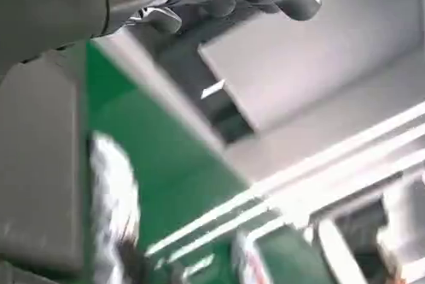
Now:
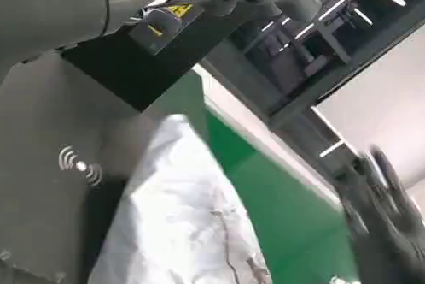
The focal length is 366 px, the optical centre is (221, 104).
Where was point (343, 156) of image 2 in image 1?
[222, 98]
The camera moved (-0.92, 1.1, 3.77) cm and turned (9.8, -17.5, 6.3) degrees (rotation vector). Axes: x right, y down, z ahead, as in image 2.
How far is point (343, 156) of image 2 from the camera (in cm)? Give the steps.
Match in image 1: (222, 98)
Lens distortion: small
Corrected for the turn = (222, 98) rotated by (-9.8, 17.5, -6.3) degrees = (341, 156)
Parallax in x = 341 - 343 = -2 px, too small to triangulate
Depth by eye ≈ 342.3 cm
